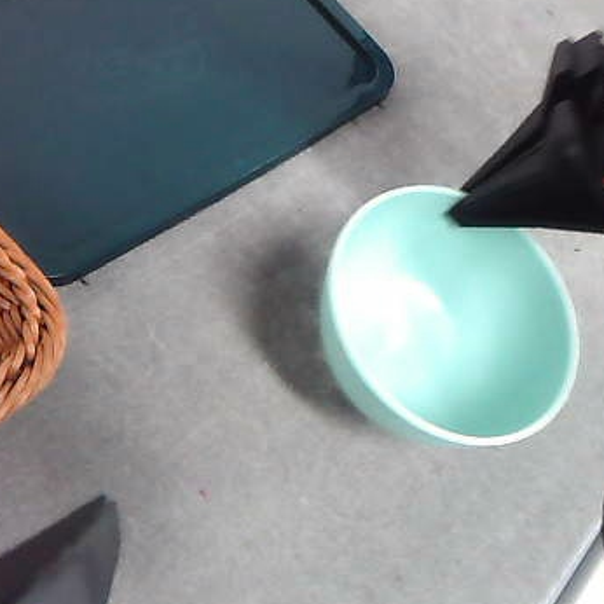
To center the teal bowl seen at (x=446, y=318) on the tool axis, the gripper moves 4.1 cm to the right and 6.8 cm down.
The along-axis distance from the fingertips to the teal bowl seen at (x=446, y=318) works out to 27.4 cm.
